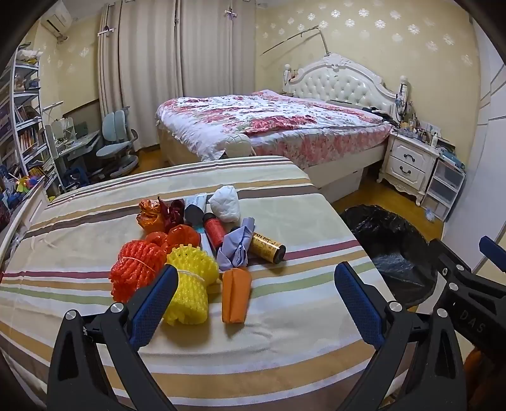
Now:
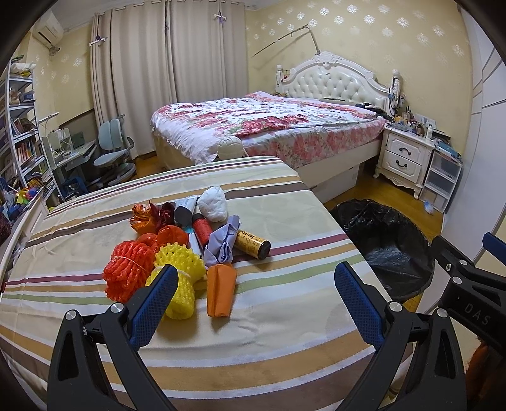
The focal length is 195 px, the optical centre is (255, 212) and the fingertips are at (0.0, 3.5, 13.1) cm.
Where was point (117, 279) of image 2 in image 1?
[126, 282]
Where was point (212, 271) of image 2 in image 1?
[228, 276]
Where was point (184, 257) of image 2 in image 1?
[199, 260]
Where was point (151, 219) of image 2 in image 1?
[160, 217]
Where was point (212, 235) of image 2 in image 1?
[226, 237]
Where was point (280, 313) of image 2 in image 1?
[295, 319]
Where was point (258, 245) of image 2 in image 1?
[274, 249]
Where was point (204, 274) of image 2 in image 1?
[217, 278]
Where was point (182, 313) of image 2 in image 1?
[194, 317]
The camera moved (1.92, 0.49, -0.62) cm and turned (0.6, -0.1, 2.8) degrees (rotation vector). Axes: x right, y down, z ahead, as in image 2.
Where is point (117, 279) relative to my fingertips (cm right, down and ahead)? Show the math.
In image 1: (126, 282)
Lens distortion: too large to triangulate
Estimated depth ≈ 13.7 cm
Right of the camera ≈ -12.7 cm
Down from the camera ≈ 6.1 cm
From the fingertips = (right, down, depth) - fingertips = (-12.7, 6.1, 13.7) - (0.0, 3.5, 13.1) = (-12.7, 2.6, 0.6) cm
Between the fingers? no
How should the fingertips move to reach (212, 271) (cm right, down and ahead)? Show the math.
In image 1: (228, 276)
Lens distortion: small
With the camera's turn undone = (228, 276) rotated by (-0.6, 0.1, -2.8) degrees = (231, 279)
Parallax in x = 231 - 212 = 19 px
Pixels from centre = 231 - 255 = -24 px
Depth = (focal length * move right - pixels from centre * move ahead) / parallax = (195 * 1.92 - (-24) * (-0.62)) / 19 = (374.4 - 14.88) / 19 = 359.52 / 19 = 18.9 cm
Right of the camera ≈ -4.4 cm
Down from the camera ≈ 6.0 cm
From the fingertips = (right, down, depth) - fingertips = (-4.4, 6.0, 18.9) - (0.0, 3.5, 13.1) = (-4.4, 2.5, 5.8) cm
Between the fingers? no
